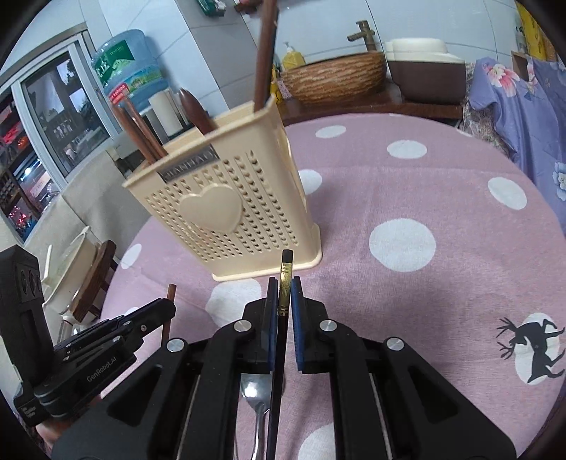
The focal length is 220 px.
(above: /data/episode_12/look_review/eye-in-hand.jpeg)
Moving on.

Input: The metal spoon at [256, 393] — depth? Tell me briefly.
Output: Maybe 14.0 cm.
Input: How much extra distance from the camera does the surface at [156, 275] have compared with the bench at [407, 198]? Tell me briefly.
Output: It's 7.1 cm deeper.
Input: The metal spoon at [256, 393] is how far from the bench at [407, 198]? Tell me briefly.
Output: 25.8 cm or so.
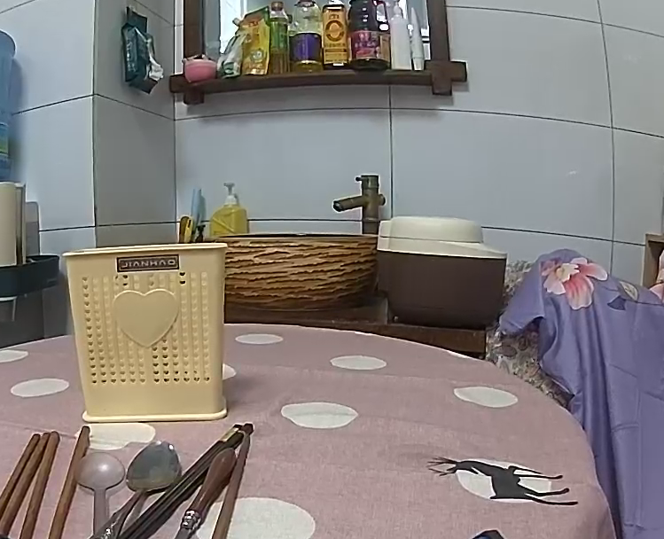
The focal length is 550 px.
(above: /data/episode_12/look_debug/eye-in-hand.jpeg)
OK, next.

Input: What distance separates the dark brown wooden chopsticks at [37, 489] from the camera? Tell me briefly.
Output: Somewhere near 30.1 cm.
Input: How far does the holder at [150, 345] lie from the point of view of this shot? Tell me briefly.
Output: Estimated at 44.7 cm.
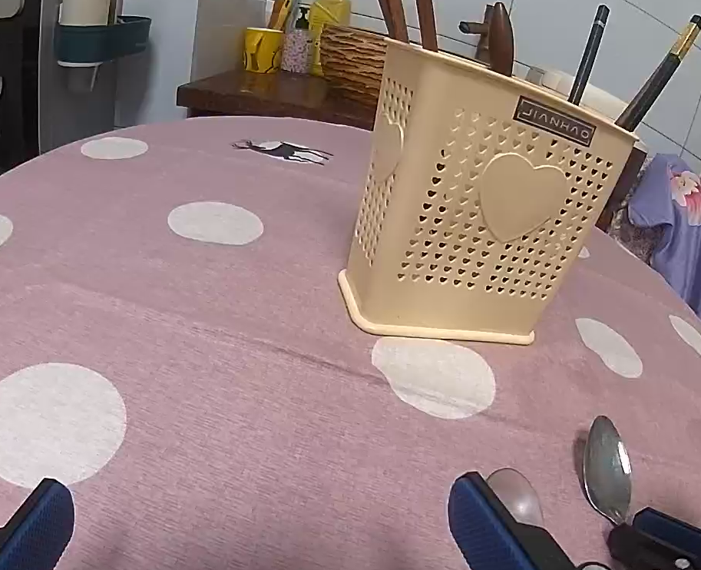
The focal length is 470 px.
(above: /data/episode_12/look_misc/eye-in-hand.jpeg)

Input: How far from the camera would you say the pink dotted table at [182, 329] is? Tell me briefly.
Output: Roughly 23.0 cm.
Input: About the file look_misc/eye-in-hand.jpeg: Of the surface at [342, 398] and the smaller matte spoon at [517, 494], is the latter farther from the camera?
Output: Nope.
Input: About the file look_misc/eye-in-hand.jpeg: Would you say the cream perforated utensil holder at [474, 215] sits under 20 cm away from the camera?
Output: Nope.
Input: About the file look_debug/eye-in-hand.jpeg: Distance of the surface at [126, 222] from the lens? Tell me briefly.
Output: Looks like 122.6 cm.
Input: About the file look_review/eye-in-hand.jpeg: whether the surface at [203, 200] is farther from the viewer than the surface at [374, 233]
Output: Nope.
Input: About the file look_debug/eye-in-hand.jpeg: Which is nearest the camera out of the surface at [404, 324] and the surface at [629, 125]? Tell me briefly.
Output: Closer: the surface at [404, 324]
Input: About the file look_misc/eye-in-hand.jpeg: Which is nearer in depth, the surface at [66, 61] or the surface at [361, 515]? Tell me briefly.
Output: The surface at [361, 515] is nearer the lens.
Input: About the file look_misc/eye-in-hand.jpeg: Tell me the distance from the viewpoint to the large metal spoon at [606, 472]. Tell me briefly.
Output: About 20.0 cm.
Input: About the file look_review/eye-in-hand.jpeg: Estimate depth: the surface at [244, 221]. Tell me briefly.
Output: Roughly 17.8 cm from the viewpoint.
